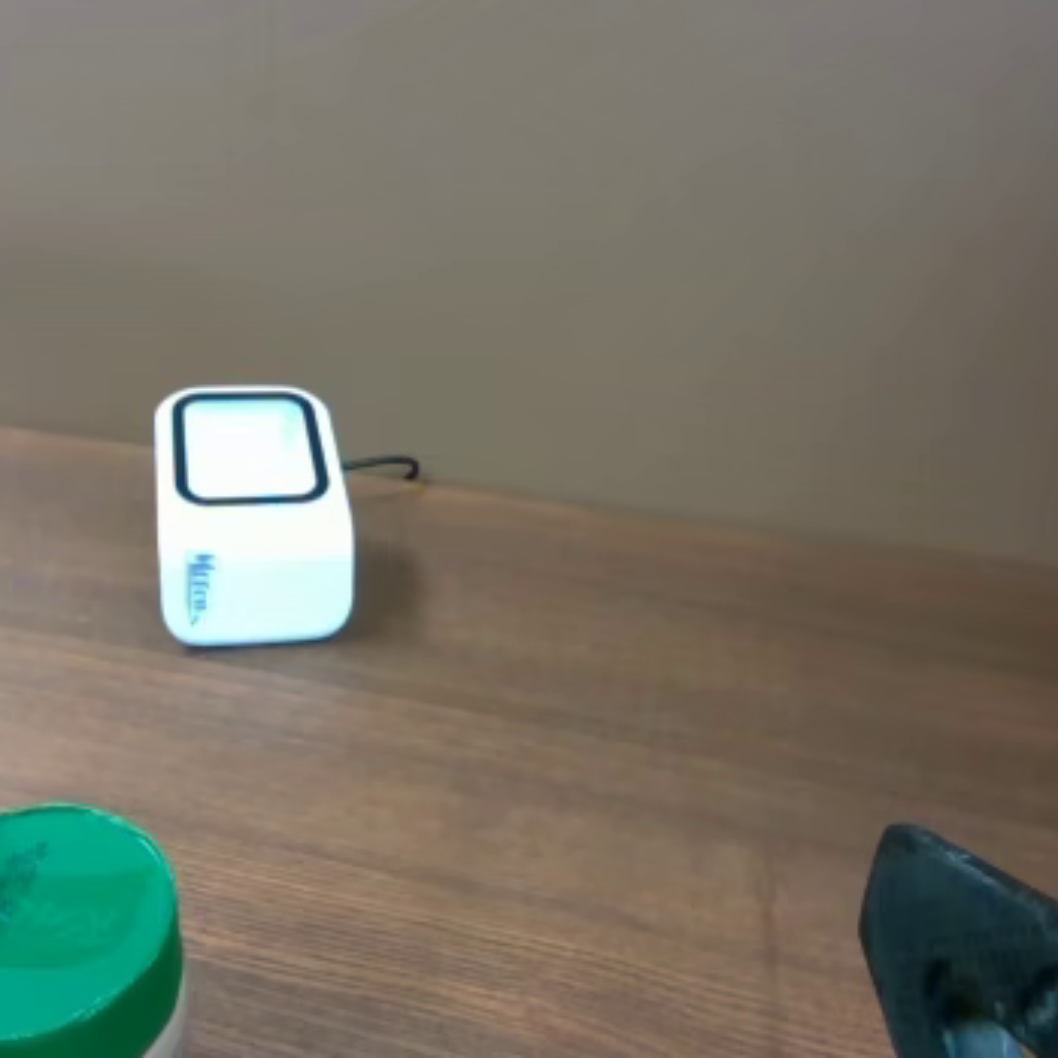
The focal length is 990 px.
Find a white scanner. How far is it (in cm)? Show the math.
Pixel: (256, 516)
Endpoints: (157, 518), (348, 511)
Apparent size = √((348 - 157)² + (518 - 511)²) = 191 px
Real size ≈ 8.7 cm
Distance from the camera = focal length × real size / apparent size = 990 × 8.7 / 191 = 45.1 cm
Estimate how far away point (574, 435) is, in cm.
61.4
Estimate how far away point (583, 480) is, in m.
0.625
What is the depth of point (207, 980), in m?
0.297
